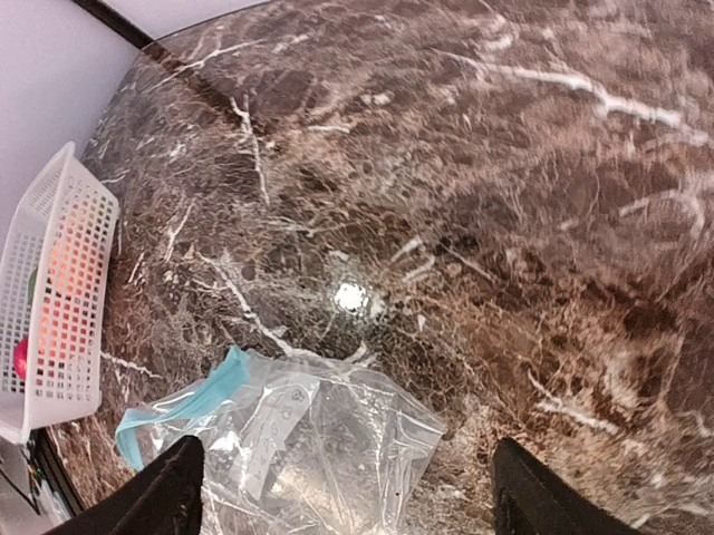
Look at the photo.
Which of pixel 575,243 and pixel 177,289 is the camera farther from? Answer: pixel 177,289
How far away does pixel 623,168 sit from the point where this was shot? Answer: 183 mm
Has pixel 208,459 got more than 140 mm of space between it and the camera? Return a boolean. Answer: true
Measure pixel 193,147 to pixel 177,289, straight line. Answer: 166 mm
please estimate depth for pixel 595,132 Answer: 196 mm
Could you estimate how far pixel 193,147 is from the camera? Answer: 392 mm
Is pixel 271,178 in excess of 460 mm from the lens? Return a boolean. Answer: false
